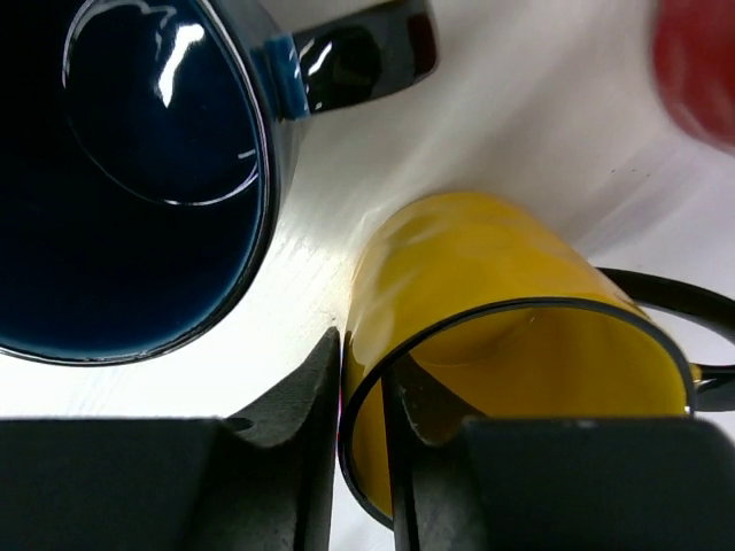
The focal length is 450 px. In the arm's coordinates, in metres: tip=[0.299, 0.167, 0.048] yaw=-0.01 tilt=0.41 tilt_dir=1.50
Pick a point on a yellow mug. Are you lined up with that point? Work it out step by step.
Yellow mug: pixel (465, 287)
Where the gripper would land: (357, 285)
Gap right in the picture ≈ 0.024 m
Gap up in the picture ≈ 0.037 m
Picture right, in the arm's axes = (cos(yaw), sin(yaw)) = (cos(-0.01), sin(-0.01)) = (1.000, -0.010)
Picture up, in the arm's axes = (-sin(yaw), cos(yaw)) = (0.010, 1.000)
Move = gap right * picture right + gap up * picture up = 0.024 * (1.000, -0.010) + 0.037 * (0.010, 1.000) = (0.024, 0.037) m
Goal = tip + move = (0.299, 0.167) + (0.024, 0.037) = (0.323, 0.204) m
Length of the move = sqrt(0.024^2 + 0.037^2) = 0.044 m
Lined up (within 0.02 m)? 0.044 >= 0.02, so no
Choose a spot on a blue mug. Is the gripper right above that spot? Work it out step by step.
Blue mug: pixel (154, 114)
Where the gripper would land: (357, 285)
Gap right in the picture ≈ -0.068 m
Gap up in the picture ≈ 0.067 m
Picture right, in the arm's axes = (cos(yaw), sin(yaw)) = (cos(-0.01), sin(-0.01)) = (1.000, -0.010)
Picture up, in the arm's axes = (-sin(yaw), cos(yaw)) = (0.010, 1.000)
Move = gap right * picture right + gap up * picture up = -0.068 * (1.000, -0.010) + 0.067 * (0.010, 1.000) = (-0.067, 0.068) m
Goal = tip + move = (0.299, 0.167) + (-0.067, 0.068) = (0.232, 0.235) m
Length of the move = sqrt((-0.067)^2 + 0.068^2) = 0.095 m
Lined up (within 0.02 m)? 0.095 >= 0.02, so no
